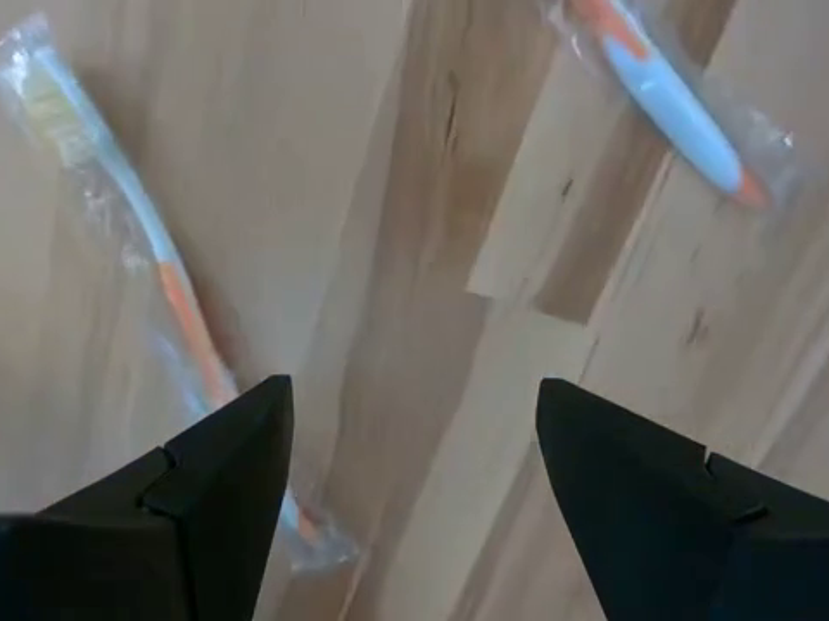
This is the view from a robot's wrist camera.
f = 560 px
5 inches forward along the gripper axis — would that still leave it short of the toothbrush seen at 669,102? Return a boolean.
false
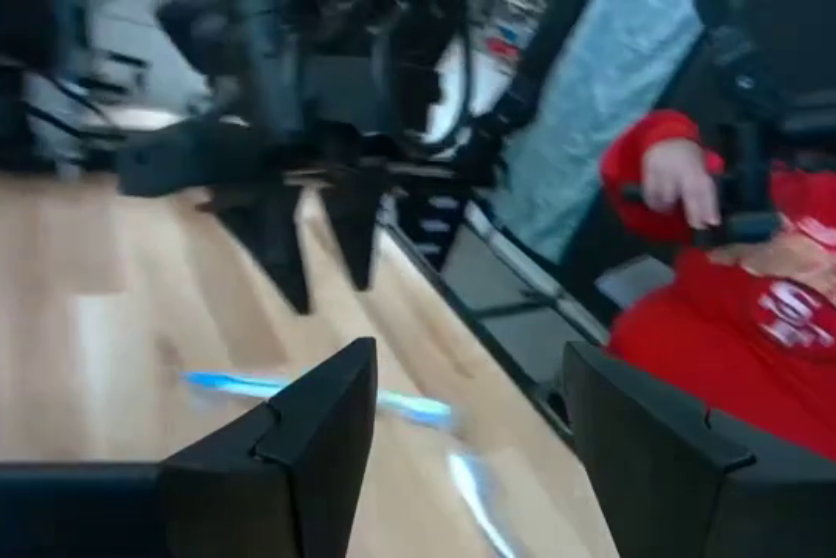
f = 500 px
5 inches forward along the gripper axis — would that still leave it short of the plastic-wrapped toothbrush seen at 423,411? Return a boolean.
true
